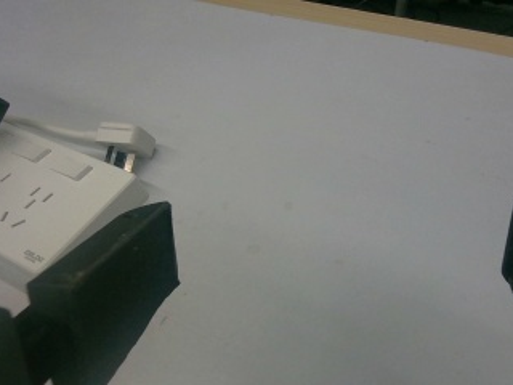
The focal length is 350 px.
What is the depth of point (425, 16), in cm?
167.1
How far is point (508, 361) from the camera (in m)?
0.192
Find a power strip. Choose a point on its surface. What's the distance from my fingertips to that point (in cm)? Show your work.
Where the fingertips would meet: pixel (333, 212), depth ≈ 11.2 cm
Power strip: pixel (47, 194), depth ≈ 24.5 cm
Forward = object depth − fingertip depth = 24.5 − 11.2 = 13.3 cm
Right of the fingertips ≈ -19.2 cm
Down from the fingertips ≈ -0.5 cm
Straight-line distance = √(forward² + right² + down²) = √(13.3² + (-19.2)² + (-0.5)²) = 23.4 cm
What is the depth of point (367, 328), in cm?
20.6
